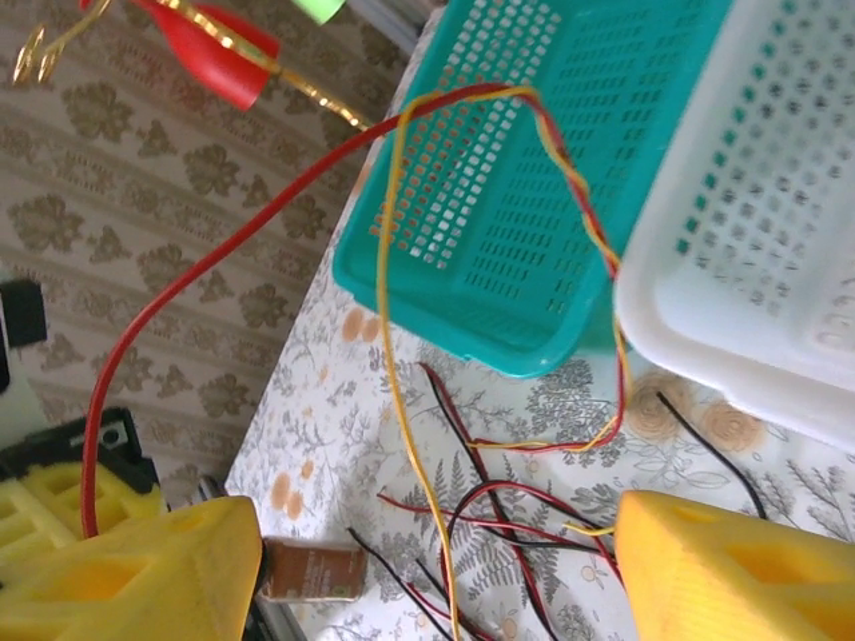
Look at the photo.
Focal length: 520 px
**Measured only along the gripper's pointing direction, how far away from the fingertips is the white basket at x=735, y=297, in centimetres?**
About 15.2 centimetres.

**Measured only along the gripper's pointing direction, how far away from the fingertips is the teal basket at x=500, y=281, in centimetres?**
About 33.0 centimetres.

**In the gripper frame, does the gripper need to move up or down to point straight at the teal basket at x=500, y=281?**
Down.

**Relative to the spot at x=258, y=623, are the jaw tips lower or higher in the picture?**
Higher.

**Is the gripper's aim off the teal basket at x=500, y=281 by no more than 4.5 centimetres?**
No.

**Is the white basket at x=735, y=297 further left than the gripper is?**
No.

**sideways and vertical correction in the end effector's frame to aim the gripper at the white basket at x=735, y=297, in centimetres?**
14.2 centimetres to the right, then 2.0 centimetres down.

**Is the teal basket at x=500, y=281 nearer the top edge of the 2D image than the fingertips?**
Yes.

